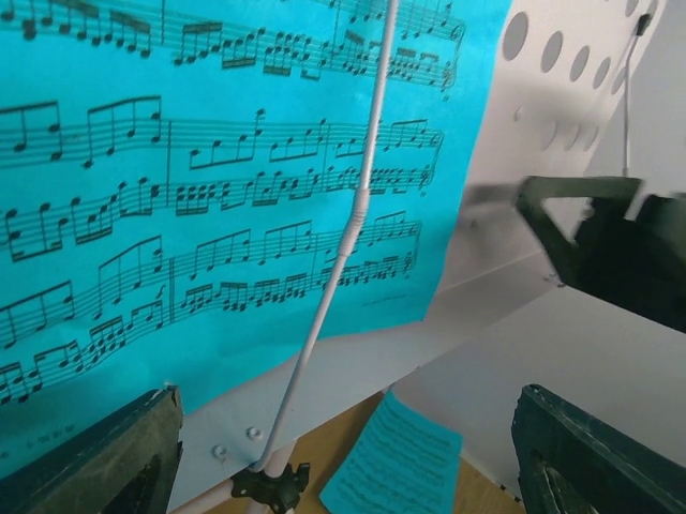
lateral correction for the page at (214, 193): 37 millimeters to the left
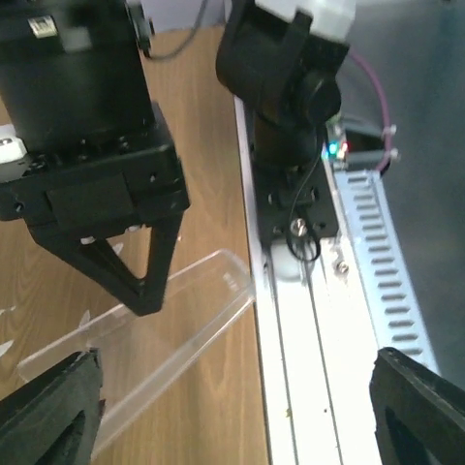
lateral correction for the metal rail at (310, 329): 61 millimeters to the right
